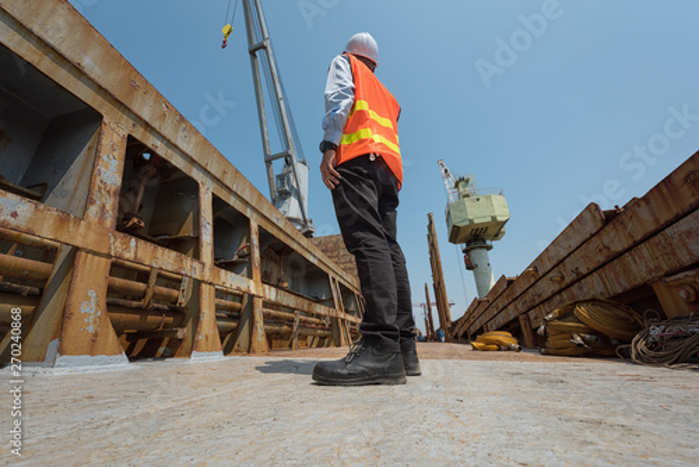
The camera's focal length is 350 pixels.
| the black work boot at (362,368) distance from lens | 1.39 m |
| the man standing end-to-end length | 1.69 m |
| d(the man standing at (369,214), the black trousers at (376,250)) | 0.18 m |
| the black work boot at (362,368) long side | 0.35 m |
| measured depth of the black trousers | 1.59 m |
